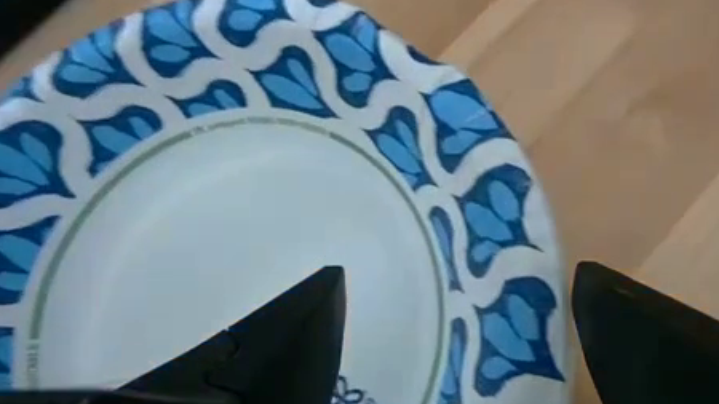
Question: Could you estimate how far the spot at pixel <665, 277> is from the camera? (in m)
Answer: Approx. 0.139 m.

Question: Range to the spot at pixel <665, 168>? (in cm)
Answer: Approx. 14.9 cm.

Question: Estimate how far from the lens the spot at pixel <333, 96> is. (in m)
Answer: Approx. 0.160 m.

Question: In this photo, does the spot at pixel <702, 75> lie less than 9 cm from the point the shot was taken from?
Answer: No.

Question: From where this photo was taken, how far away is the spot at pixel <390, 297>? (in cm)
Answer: Approx. 15.4 cm.

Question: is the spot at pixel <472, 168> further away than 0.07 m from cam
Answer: Yes.

